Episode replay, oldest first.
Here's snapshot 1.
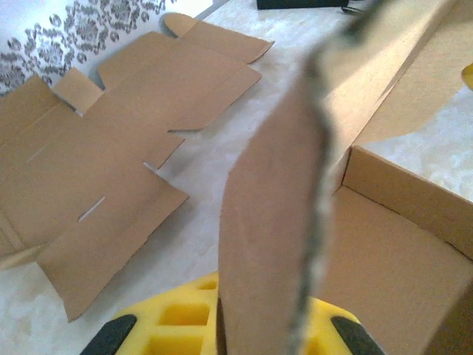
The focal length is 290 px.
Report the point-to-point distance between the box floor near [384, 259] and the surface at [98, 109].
It comes to 0.395 metres.

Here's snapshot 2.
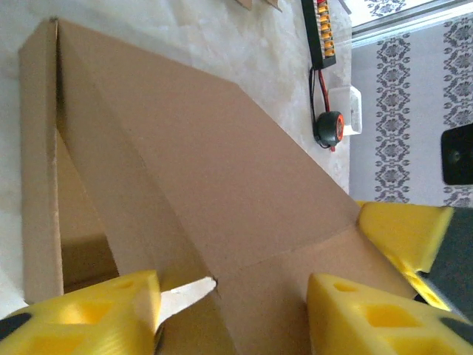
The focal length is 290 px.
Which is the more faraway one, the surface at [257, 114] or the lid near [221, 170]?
I'd go with the surface at [257, 114].

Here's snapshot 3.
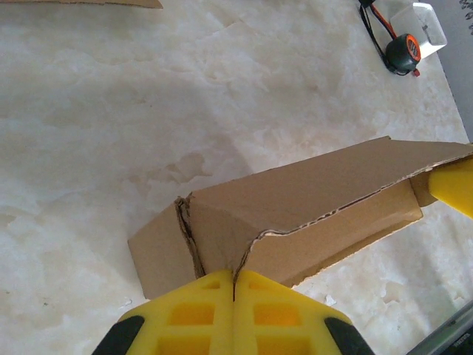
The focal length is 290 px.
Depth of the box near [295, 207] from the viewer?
Roughly 0.099 metres.

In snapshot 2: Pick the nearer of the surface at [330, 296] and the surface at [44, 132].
Looks like the surface at [330, 296].

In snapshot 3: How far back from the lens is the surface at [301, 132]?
Looks like 0.362 metres.

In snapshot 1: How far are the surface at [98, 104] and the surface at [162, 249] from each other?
I'd say 0.254 metres.

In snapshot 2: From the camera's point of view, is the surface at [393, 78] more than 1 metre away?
no

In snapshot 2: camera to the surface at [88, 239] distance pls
It's roughly 0.201 metres from the lens.

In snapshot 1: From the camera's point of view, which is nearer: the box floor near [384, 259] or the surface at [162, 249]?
I'd say the box floor near [384, 259].

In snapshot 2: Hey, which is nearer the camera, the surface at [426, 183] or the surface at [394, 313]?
Closer: the surface at [394, 313]

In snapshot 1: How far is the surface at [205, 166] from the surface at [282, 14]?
Around 0.302 metres.

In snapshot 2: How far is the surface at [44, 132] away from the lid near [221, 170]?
approx 0.094 metres

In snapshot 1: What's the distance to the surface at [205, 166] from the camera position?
Roughly 0.325 metres.

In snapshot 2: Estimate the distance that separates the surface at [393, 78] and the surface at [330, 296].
That's roughly 0.752 metres.

